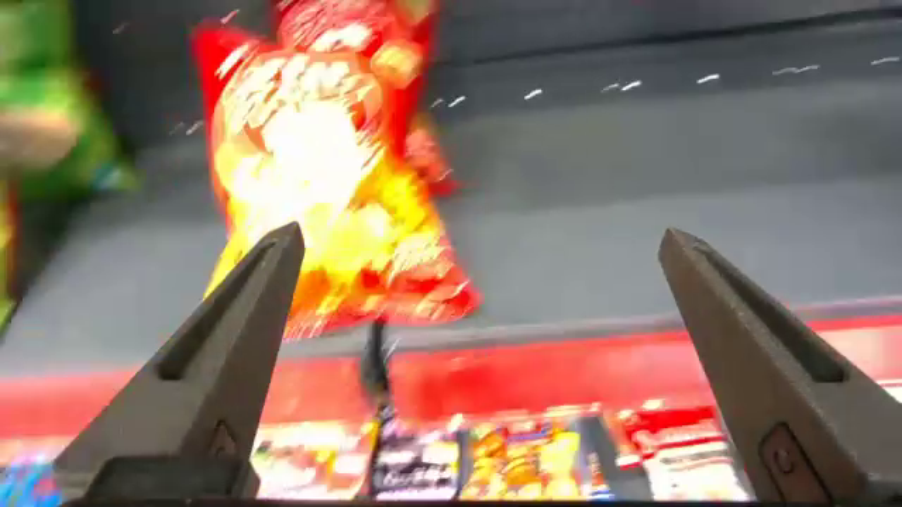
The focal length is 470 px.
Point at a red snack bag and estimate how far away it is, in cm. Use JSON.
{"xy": [307, 168], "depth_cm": 22.8}
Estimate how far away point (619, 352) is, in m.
0.23
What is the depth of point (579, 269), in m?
0.27
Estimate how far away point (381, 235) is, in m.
0.23
